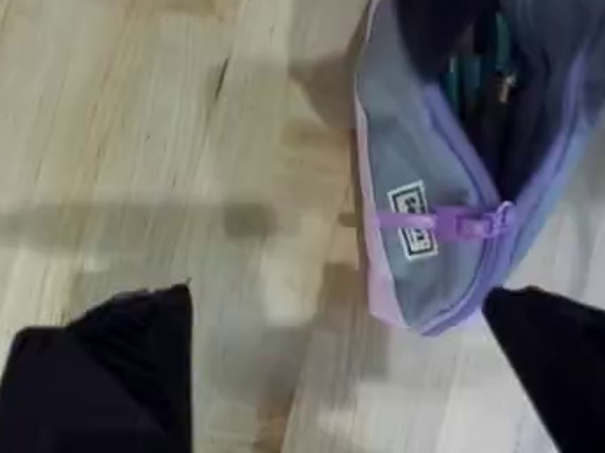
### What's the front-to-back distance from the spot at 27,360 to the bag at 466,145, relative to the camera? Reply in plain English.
Something like 0.181 m.

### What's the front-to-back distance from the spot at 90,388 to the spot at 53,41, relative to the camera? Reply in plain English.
Something like 0.240 m.

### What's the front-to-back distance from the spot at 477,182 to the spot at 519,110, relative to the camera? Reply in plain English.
Something like 0.060 m.

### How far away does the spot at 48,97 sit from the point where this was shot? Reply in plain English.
0.372 m from the camera.

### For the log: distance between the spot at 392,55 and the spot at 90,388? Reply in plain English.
About 0.278 m.

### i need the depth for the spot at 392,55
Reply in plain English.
I'd say 0.365 m.

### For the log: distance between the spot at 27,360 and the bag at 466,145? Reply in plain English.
About 0.240 m apart.

